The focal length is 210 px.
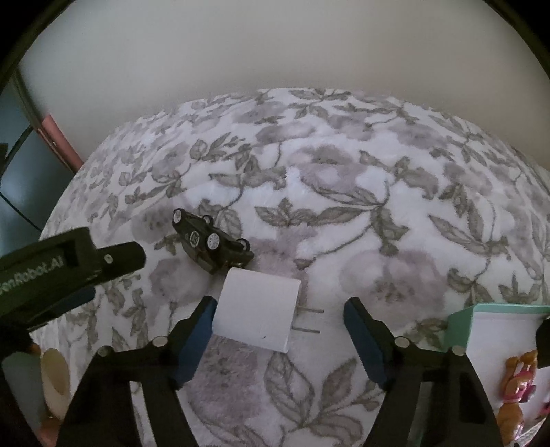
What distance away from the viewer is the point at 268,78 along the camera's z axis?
0.298 meters

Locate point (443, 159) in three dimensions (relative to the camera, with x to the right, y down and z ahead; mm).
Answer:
(172, -87, 159)

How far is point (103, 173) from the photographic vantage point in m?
0.302

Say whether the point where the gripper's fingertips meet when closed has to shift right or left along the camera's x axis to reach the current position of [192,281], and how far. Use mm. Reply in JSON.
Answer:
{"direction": "left", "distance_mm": 67}

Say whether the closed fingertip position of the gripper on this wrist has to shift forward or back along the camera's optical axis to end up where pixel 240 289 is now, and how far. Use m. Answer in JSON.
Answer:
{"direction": "back", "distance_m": 0.019}

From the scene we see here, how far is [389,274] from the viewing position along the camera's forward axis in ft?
0.407

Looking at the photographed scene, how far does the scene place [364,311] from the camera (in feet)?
0.314

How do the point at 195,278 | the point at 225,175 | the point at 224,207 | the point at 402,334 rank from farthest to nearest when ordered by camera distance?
1. the point at 225,175
2. the point at 224,207
3. the point at 195,278
4. the point at 402,334

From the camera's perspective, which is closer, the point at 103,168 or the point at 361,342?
the point at 361,342

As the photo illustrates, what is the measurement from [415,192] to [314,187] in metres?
0.087

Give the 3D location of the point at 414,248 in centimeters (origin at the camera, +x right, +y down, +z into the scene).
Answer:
(9.5, 0.4, 12.7)

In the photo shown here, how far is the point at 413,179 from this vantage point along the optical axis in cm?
14.9

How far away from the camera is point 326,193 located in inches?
6.32

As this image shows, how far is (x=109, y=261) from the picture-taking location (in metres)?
0.083

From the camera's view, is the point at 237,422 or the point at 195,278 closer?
the point at 237,422

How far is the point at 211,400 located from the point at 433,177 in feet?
0.796

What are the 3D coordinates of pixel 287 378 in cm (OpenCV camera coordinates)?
(0.5, 8.1, 10.7)

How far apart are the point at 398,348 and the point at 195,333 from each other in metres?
0.084

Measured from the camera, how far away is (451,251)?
0.118 meters

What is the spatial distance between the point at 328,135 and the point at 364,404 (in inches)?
9.27

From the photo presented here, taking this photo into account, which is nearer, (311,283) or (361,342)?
(361,342)

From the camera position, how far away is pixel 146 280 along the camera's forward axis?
0.520 feet

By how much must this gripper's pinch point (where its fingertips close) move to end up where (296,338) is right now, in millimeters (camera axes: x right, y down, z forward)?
(9, 21, -11)

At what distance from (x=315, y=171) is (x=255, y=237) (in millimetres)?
74

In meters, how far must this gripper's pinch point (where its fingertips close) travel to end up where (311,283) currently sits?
0.023

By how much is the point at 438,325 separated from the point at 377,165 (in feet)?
0.468

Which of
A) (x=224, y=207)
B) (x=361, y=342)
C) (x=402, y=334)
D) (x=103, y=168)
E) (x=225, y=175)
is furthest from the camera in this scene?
(x=103, y=168)
